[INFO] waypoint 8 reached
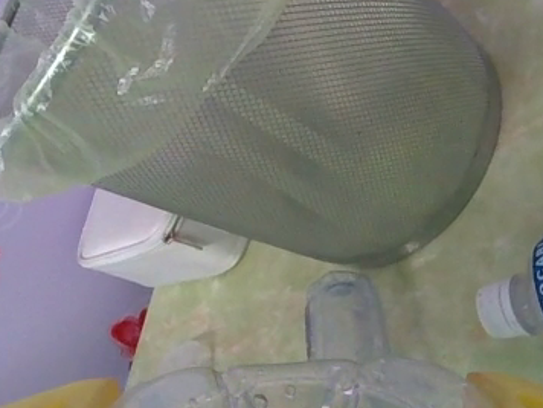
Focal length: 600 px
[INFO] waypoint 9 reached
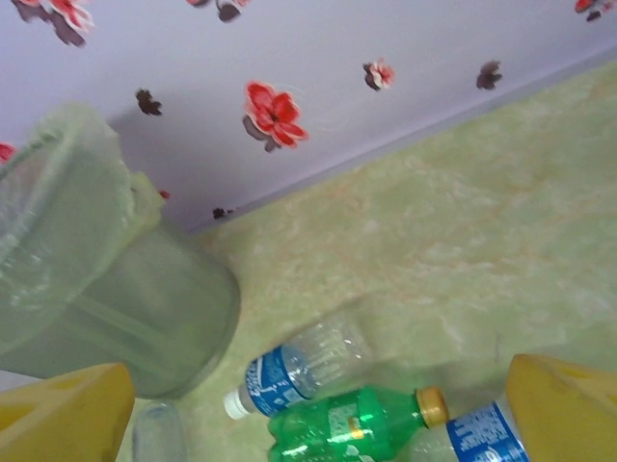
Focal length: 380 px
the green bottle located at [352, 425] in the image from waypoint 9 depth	30.2 cm
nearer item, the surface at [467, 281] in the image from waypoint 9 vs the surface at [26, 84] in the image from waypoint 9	the surface at [467, 281] in the image from waypoint 9
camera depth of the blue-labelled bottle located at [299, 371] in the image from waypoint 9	36.1 cm
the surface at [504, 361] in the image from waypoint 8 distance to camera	35.0 cm
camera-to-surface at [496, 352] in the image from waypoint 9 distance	33.4 cm
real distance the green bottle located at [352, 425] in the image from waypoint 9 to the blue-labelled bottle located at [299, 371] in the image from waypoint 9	7.7 cm
